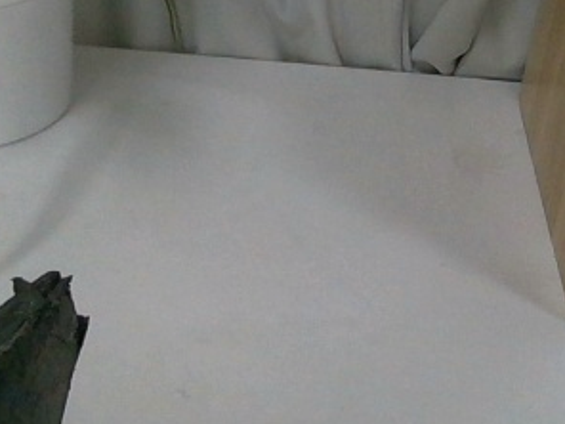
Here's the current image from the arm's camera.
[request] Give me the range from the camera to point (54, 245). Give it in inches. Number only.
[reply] 18.0
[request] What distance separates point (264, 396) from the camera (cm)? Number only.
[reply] 37.7
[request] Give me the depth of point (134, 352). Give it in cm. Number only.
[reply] 39.7
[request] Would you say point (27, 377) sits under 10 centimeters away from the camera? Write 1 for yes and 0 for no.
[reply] 1
